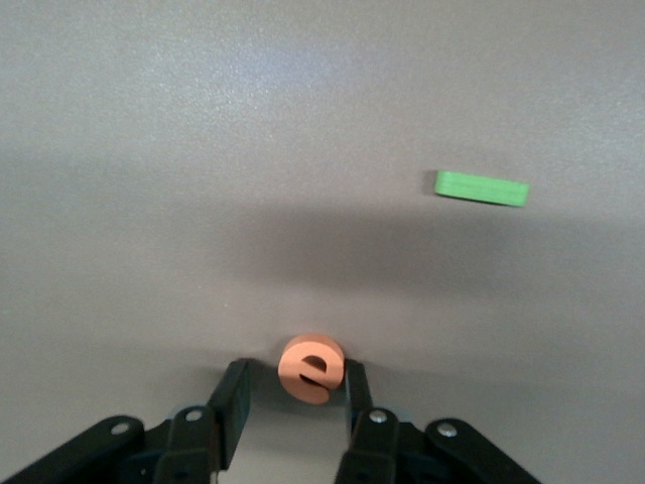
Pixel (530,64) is 0.000m above the table.
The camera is 0.145m above the table.
